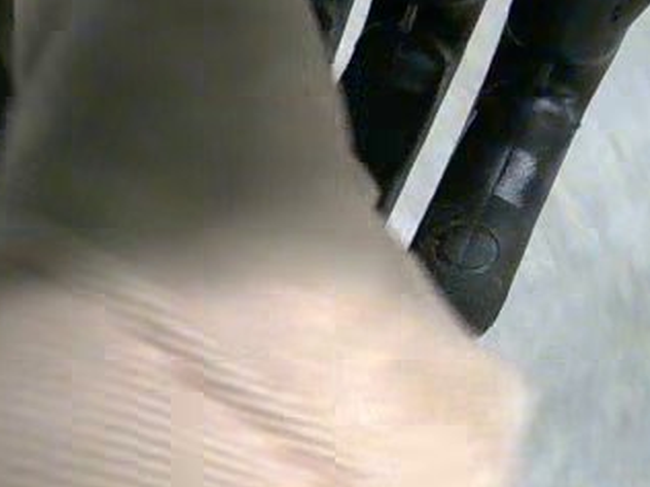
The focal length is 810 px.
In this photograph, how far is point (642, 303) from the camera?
62.6cm

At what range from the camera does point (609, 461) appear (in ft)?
1.976

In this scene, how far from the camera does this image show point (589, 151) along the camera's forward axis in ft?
2.215

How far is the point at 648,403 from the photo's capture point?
60.3cm

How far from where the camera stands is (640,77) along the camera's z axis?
678 mm
